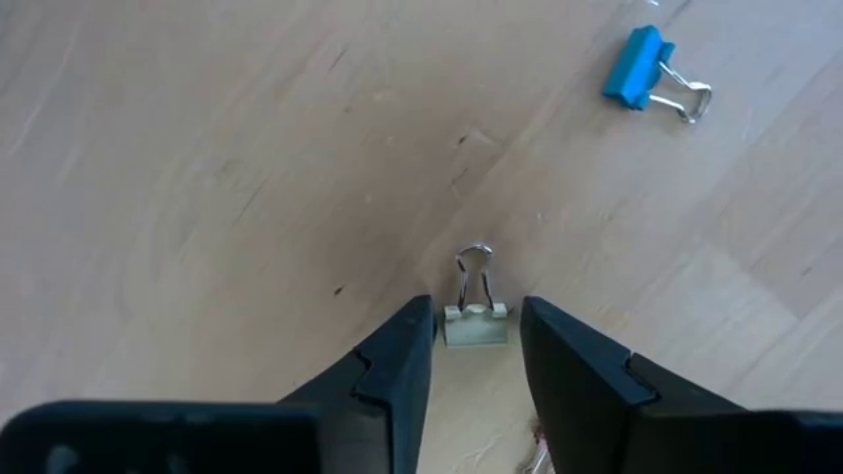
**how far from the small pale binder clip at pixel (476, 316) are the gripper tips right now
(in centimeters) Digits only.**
1.2

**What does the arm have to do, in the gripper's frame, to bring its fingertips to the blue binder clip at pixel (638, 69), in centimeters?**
right by 3.1 / up by 5.9 / back by 0.7

